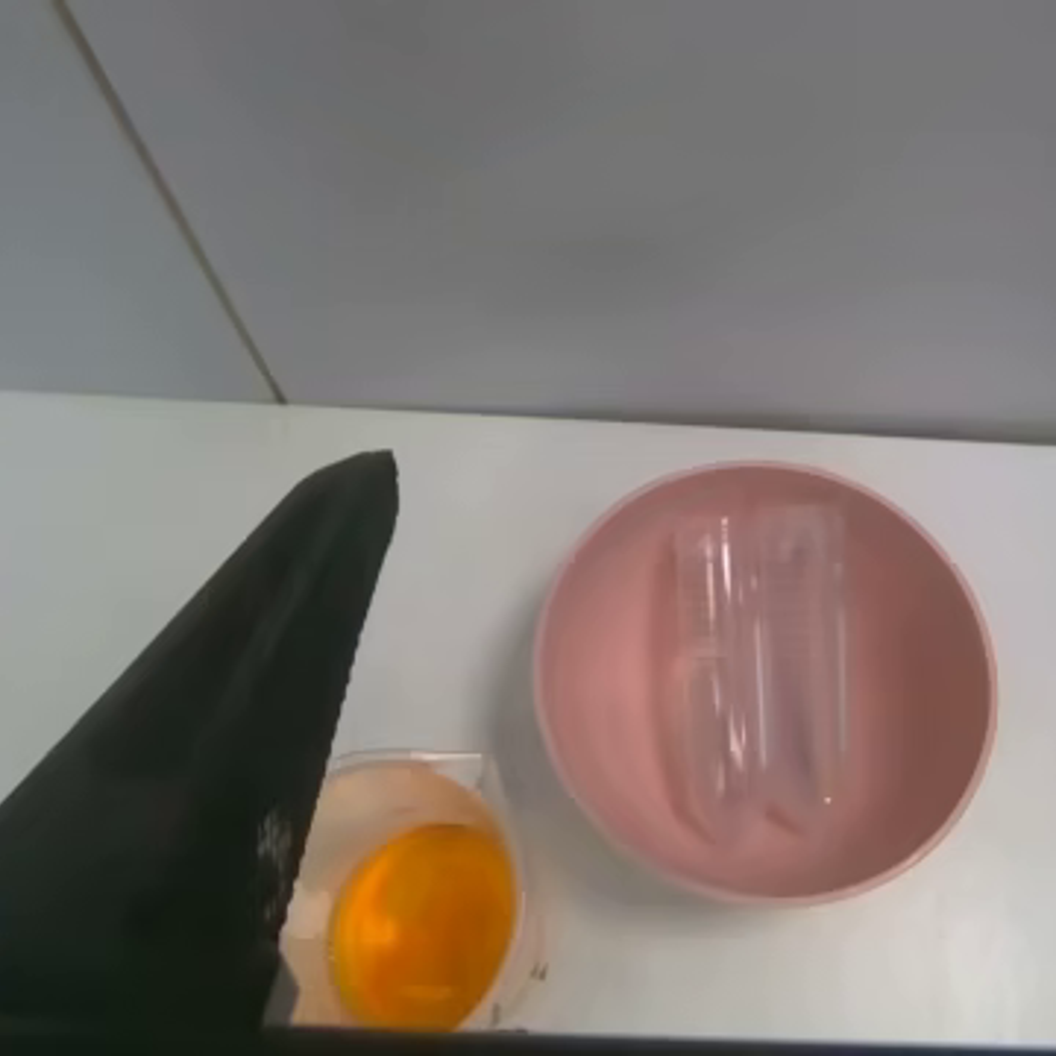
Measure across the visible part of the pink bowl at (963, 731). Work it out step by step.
Actual span: about 14.6 cm
Edge pixels: (535, 683), (992, 683)
Span in pixels = 992 - 535 = 457 px
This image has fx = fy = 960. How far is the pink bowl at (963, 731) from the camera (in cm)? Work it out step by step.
Depth = focal length * actual span / span in pixels = 960 * 14.6 / 457 = 30.7 cm
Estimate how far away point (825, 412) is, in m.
0.42
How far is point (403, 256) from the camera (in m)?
0.34
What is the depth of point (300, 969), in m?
0.32
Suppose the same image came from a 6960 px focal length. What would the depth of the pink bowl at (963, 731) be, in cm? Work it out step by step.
Depth = focal length * actual span / span in pixels = 6960 * 14.6 / 457 = 222.4 cm
